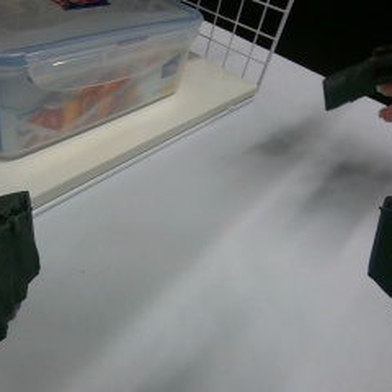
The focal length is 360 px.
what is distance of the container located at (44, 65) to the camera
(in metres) 0.181 metres
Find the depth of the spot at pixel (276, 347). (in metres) 0.179 metres
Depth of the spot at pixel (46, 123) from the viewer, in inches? 8.4 inches
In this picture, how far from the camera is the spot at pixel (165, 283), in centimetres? 18.9 centimetres
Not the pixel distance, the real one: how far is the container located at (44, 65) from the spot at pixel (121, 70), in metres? 0.065 metres
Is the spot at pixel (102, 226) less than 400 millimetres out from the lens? yes
